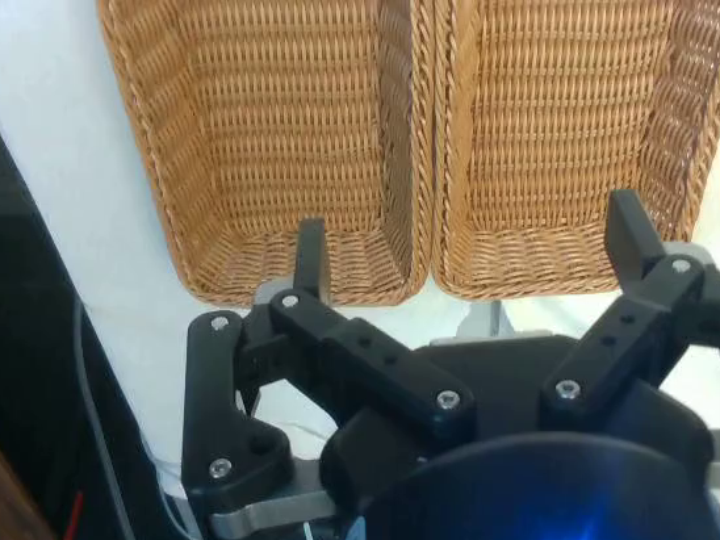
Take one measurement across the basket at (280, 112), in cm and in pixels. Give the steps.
Actual span ≈ 19.8 cm
Edge pixels: (141, 152), (432, 152)
Span in pixels = 432 - 141 = 291 px
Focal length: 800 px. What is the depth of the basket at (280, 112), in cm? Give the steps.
Distance from the camera = focal length × actual span / span in pixels = 800 × 19.8 / 291 = 54.4 cm
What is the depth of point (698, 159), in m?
0.553
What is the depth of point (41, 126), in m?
0.604
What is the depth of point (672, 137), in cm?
56.8
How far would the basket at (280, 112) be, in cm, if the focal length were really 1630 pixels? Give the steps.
Distance from the camera = focal length × actual span / span in pixels = 1630 × 19.8 / 291 = 110.9 cm
